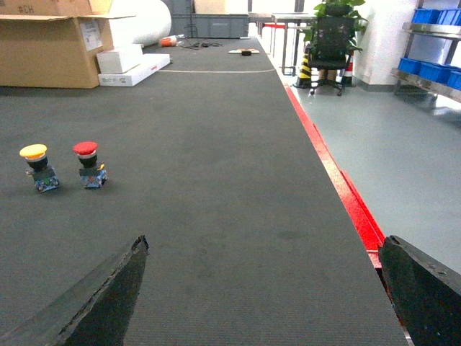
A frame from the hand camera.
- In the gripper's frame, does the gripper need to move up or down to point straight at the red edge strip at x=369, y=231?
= down
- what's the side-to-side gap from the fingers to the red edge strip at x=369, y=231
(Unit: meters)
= 0.189 right
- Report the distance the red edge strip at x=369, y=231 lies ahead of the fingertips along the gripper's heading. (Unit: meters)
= 0.263
